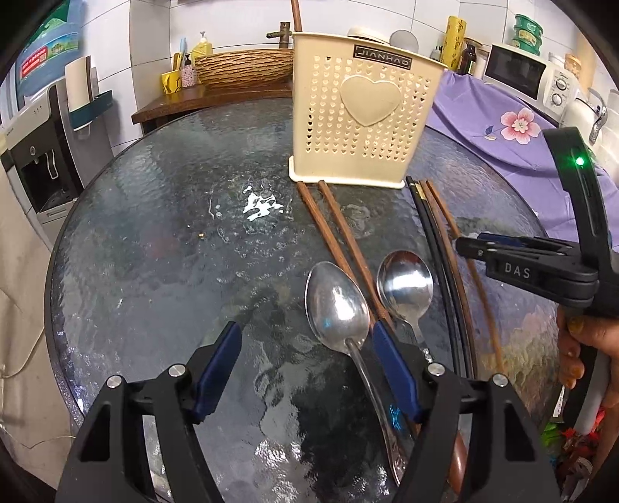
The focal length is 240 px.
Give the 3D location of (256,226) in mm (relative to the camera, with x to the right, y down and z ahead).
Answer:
(-45, -29, 198)

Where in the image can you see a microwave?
(530, 76)

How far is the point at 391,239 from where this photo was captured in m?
0.202

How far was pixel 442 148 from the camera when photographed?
39.2 cm

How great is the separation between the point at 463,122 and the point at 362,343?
88.3 centimetres

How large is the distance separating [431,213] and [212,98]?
0.719 metres

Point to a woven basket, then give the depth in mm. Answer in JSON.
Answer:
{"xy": [243, 69], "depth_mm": 547}

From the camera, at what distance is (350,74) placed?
0.151 metres

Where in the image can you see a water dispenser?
(42,135)

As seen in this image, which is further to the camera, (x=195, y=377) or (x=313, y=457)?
(x=313, y=457)

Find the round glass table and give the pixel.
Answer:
(154,252)

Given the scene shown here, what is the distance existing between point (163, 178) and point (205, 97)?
1.769 feet

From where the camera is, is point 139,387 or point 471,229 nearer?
point 139,387

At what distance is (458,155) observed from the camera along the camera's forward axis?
385mm

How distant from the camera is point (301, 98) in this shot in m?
0.170

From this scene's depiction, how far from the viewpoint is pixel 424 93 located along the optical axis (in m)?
0.162

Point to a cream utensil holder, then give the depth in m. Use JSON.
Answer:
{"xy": [363, 115], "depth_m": 0.184}

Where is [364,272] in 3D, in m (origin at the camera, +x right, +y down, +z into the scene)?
(0.040, 0.008, 0.168)

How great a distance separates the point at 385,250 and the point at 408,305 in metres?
0.061

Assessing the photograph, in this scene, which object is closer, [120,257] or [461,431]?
[461,431]

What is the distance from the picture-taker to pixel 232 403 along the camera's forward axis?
111 millimetres

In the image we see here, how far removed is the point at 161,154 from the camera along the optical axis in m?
0.289
